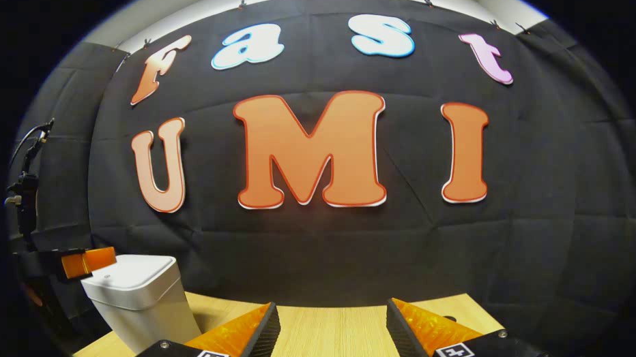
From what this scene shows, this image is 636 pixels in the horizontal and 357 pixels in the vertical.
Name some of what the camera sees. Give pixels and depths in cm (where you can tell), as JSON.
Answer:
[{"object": "bin", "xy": [142, 305]}, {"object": "wooden table", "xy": [330, 339], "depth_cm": 43.7}]

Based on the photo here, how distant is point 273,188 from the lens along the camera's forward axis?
1.727ft

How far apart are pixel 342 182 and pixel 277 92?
310 millimetres

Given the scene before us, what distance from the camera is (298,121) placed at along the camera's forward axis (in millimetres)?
512

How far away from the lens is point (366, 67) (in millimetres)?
522

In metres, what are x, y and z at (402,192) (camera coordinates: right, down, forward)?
(0.213, 0.036, 0.524)

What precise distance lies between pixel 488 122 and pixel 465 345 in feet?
2.319

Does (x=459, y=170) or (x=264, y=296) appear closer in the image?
(x=459, y=170)

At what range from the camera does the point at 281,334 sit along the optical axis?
458 mm

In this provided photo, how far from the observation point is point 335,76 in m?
0.522

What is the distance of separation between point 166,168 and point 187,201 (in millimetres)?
133

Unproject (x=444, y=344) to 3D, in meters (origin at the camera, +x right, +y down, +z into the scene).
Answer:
(0.060, 0.084, 0.060)

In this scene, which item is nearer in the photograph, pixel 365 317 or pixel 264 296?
pixel 365 317

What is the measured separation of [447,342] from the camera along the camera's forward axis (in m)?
0.061

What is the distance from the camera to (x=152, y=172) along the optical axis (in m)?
0.551

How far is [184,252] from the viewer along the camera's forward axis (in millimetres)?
575

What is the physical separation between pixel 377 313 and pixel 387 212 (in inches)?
15.37
